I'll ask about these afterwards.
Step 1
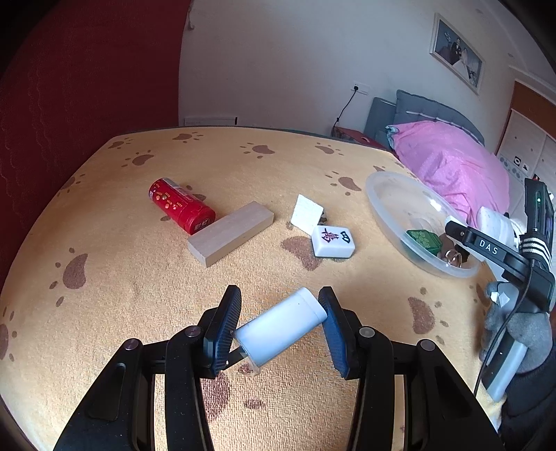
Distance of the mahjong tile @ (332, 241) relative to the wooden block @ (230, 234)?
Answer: 95 millimeters.
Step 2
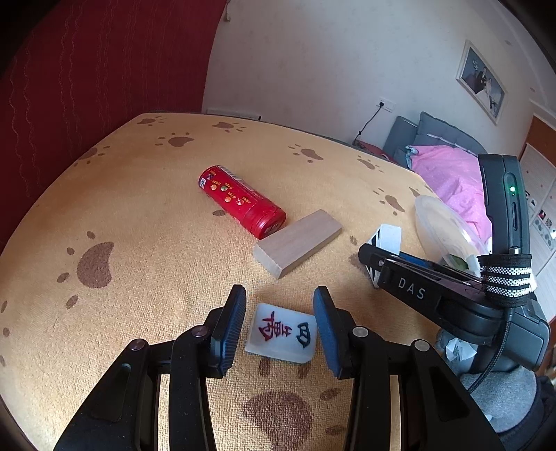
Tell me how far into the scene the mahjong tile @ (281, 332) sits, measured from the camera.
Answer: 119 millimeters.
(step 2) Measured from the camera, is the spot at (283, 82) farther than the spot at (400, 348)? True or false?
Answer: True.
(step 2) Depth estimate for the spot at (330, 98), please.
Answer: 1338 millimeters.
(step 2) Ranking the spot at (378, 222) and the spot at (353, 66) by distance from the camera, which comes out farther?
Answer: The spot at (353, 66).
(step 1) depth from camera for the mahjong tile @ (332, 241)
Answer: 201 millimeters.
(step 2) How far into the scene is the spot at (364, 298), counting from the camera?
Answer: 166 millimeters.
